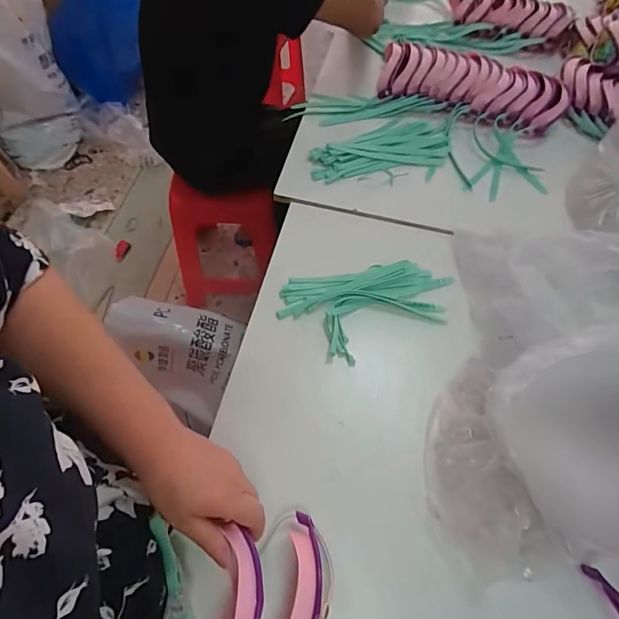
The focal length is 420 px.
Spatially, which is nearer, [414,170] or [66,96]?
[414,170]

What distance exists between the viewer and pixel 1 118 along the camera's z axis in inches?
63.08

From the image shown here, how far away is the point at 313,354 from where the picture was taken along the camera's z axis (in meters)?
0.574

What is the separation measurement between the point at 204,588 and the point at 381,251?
49.2 centimetres

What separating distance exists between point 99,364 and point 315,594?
0.298m

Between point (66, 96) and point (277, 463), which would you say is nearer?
point (277, 463)

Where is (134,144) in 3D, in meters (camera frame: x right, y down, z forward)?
(-0.726, -0.684, 1.738)

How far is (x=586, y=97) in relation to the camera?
2.698ft

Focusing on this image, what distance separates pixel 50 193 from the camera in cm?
166.1

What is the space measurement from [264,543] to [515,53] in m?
1.090

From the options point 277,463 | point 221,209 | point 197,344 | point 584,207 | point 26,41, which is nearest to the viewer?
point 277,463

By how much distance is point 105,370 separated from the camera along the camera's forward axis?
35.5 cm

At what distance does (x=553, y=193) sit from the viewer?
29.42 inches

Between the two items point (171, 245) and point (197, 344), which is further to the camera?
point (171, 245)

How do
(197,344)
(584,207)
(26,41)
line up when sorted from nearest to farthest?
1. (584,207)
2. (197,344)
3. (26,41)

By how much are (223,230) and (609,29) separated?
3.327 ft

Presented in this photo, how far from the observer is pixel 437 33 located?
950mm

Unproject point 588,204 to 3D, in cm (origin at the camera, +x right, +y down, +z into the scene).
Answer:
(46.1, -17.4, 69.5)

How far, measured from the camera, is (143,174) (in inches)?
68.58

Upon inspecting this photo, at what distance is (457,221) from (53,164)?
170.1 centimetres

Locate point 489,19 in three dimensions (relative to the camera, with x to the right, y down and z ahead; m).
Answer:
(0.408, -0.656, 0.951)

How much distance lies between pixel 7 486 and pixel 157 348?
2.812ft

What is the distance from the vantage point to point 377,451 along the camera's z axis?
526 mm
